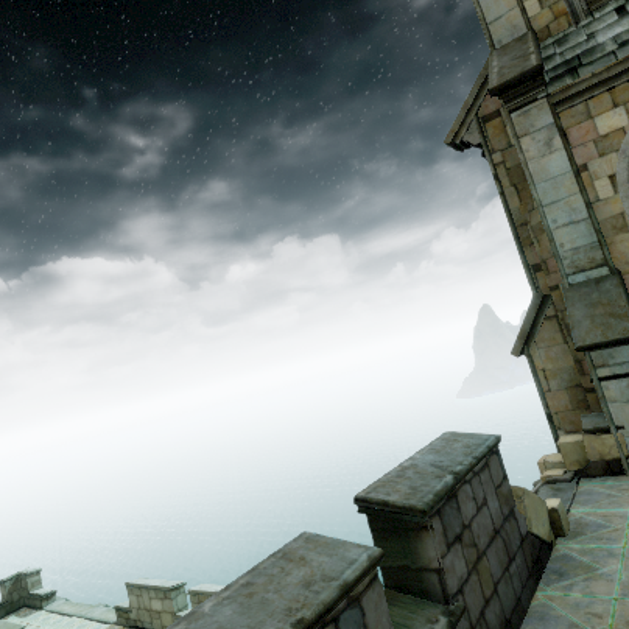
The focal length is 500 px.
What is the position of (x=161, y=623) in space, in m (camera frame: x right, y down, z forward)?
(-4.91, 9.66, 15.82)

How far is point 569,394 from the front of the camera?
1035 centimetres

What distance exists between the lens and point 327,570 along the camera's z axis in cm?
335

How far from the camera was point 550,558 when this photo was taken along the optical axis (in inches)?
258

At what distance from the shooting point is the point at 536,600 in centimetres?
569

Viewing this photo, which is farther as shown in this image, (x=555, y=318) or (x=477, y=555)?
(x=555, y=318)

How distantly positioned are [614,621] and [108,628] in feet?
56.8

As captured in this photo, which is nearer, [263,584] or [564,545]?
[263,584]

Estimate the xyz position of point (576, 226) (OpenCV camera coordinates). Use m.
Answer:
(4.62, -1.61, 9.25)

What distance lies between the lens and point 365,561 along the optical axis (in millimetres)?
3448

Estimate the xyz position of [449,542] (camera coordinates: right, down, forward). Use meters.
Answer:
(1.14, 1.96, 4.55)

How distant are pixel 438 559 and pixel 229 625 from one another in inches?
84.3

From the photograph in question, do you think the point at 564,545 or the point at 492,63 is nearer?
the point at 564,545

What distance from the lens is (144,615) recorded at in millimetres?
16300

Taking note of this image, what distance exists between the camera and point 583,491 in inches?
336

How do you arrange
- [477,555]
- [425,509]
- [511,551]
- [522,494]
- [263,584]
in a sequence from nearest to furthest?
1. [263,584]
2. [425,509]
3. [477,555]
4. [511,551]
5. [522,494]

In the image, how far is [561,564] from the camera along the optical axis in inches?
250

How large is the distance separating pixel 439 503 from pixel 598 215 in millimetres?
6883

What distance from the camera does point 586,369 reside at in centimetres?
1001

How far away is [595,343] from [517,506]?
11.6 feet

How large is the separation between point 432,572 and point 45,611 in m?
21.7

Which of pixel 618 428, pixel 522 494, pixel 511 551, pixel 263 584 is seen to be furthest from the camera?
pixel 618 428

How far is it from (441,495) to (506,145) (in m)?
8.43
